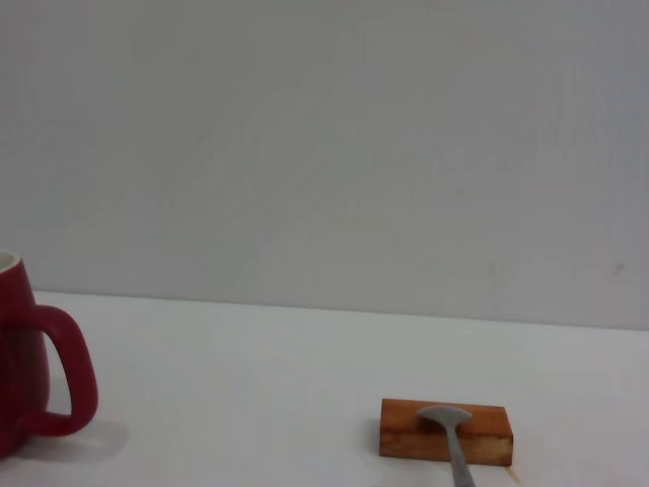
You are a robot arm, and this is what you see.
The depth of the spoon bowl at pixel [448, 421] is 29.1 cm.
The depth of the surface at [22, 447] is 29.4 cm.
The depth of the surface at [346, 73] is 43.6 cm.
The depth of the surface at [190, 20] is 44.3 cm.
The depth of the surface at [499, 466] is 28.5 cm.
The depth of the surface at [443, 195] is 45.0 cm.
The depth of the surface at [457, 157] is 44.1 cm.
